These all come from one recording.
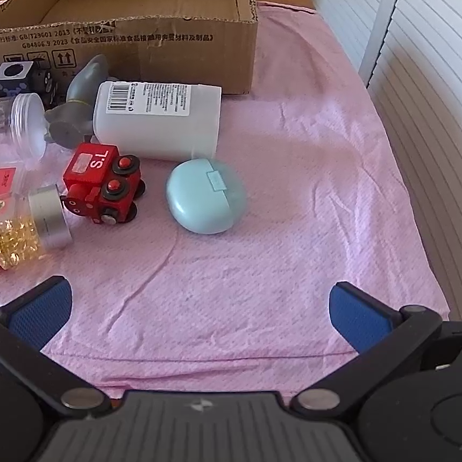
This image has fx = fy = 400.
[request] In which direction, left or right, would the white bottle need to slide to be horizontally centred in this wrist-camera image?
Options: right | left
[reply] right
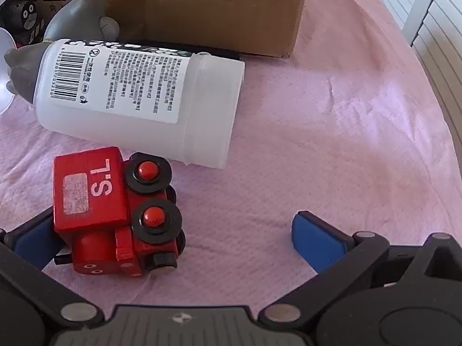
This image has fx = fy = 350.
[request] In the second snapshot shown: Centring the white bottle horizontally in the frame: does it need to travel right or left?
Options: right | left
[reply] right
